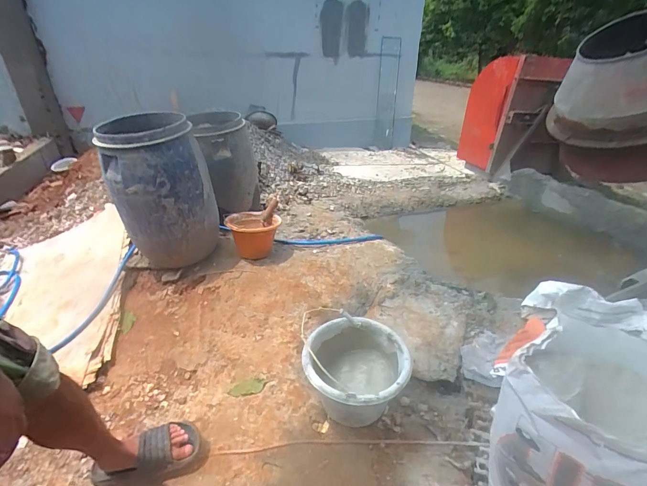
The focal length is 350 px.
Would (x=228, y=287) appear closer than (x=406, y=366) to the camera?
No

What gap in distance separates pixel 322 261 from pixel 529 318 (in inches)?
32.42

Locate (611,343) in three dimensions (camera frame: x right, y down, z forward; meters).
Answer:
(0.567, 0.198, 0.693)

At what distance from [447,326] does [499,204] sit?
1.60 m

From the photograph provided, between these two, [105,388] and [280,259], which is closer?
[105,388]

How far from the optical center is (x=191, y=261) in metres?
1.63

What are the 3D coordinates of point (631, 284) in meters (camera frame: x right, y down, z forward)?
(1.118, 0.152, 1.277)

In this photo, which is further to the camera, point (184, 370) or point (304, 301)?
point (304, 301)

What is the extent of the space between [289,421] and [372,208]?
61.62 inches

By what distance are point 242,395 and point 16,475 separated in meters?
0.65

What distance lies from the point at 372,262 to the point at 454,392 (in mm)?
602

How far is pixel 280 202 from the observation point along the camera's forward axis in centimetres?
212.7

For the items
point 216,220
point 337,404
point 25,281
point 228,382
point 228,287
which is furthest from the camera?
point 25,281

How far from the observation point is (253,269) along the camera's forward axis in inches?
59.32

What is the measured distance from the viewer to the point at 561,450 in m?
0.58

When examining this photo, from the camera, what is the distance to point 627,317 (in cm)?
118.1

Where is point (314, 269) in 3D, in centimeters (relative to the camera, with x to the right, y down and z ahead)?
(-3.9, 11.5, 155.0)

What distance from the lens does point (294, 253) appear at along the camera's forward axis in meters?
1.61

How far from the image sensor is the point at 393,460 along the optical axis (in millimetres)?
895

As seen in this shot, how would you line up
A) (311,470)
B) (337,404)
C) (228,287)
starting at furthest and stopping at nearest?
(228,287) → (337,404) → (311,470)

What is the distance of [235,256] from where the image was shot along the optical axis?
5.056 feet

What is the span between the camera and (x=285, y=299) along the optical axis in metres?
1.38

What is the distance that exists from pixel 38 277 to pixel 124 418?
1114 millimetres
